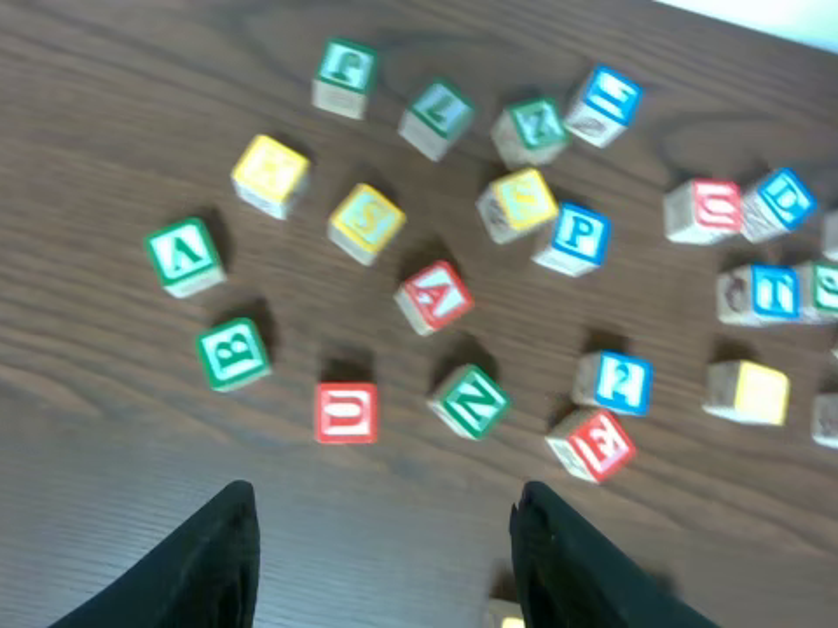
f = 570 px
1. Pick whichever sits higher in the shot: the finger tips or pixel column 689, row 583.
The finger tips.
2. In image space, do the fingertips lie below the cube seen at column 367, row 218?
Yep.
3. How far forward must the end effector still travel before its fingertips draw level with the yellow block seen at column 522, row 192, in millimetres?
253
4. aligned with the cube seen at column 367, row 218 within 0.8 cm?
Nope.
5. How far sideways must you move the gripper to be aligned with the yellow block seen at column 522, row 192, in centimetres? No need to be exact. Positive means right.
+8
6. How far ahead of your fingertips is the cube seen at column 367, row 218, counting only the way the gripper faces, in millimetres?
232
